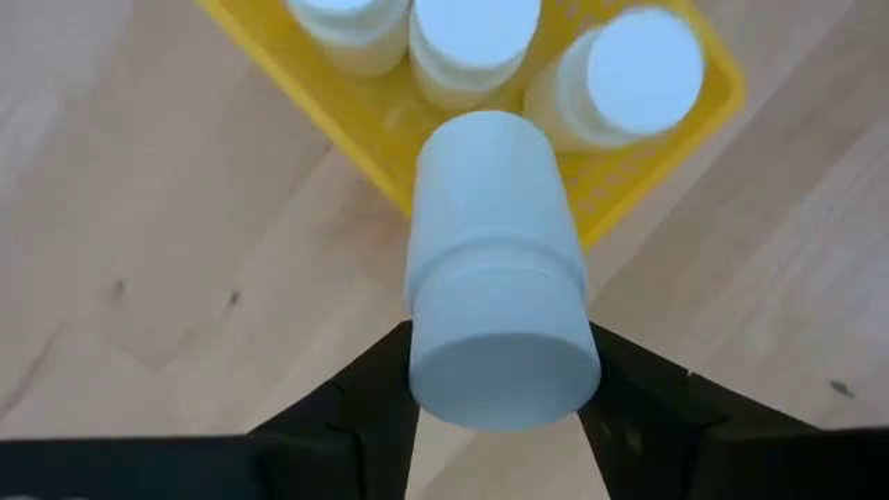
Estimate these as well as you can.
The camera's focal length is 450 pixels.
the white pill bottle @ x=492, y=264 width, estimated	3.7cm
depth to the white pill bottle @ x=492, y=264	8.4cm
